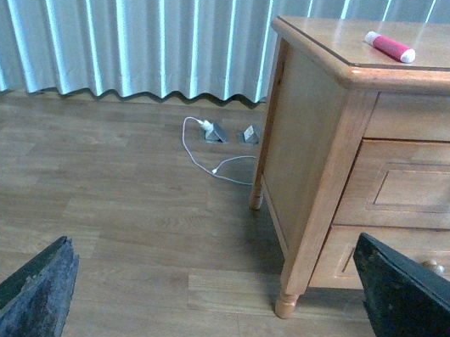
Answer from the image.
Q: Sideways adjustment for the top drawer at column 413, row 117 (millimeters)?
A: right: 288
